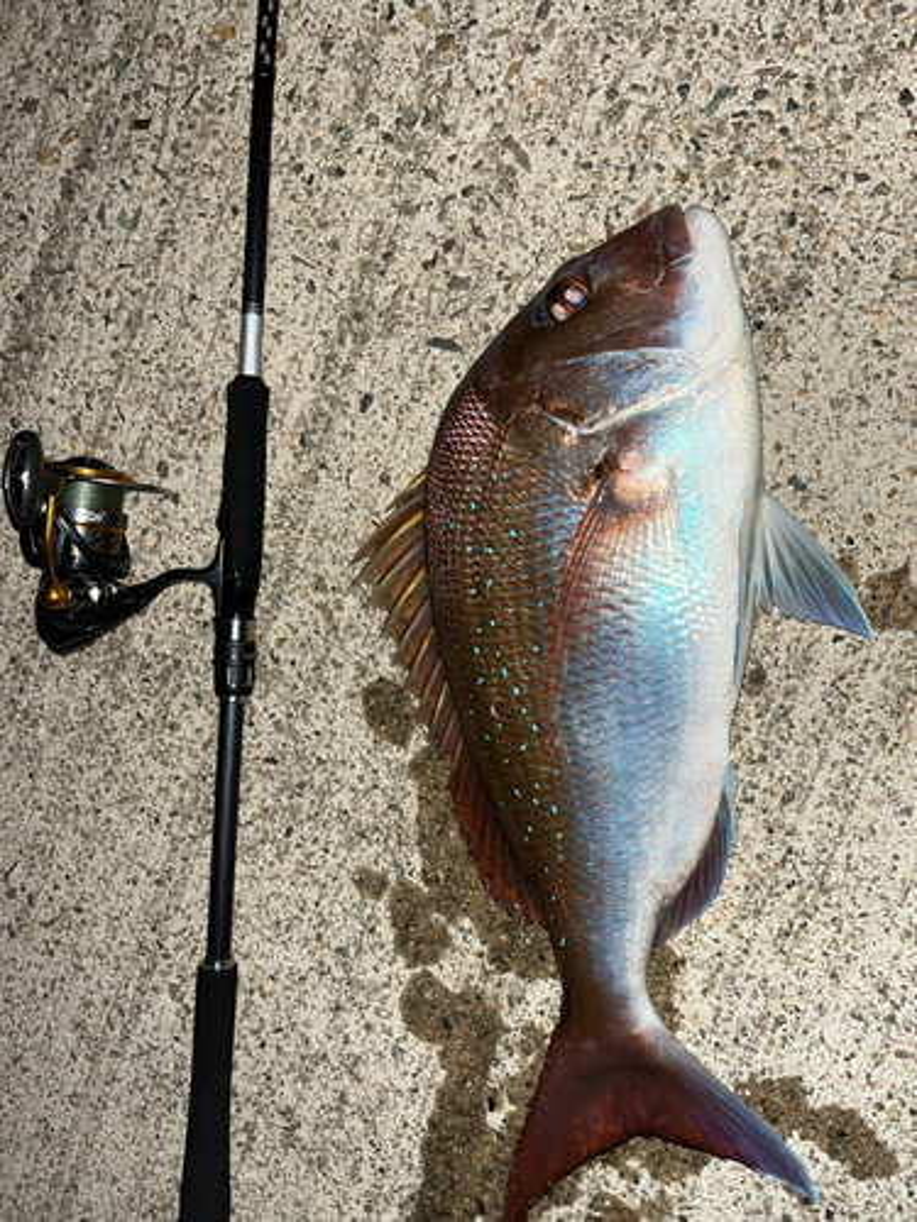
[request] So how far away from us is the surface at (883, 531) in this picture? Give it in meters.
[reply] 0.869 meters
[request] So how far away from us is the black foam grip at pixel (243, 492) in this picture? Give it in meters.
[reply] 0.893 meters
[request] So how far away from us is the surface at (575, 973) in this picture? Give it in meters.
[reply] 0.805 meters
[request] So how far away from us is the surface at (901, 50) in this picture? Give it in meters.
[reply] 0.864 meters
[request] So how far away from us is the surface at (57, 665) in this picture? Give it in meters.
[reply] 1.018 meters
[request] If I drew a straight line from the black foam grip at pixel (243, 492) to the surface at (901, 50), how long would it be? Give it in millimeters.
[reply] 455 millimeters
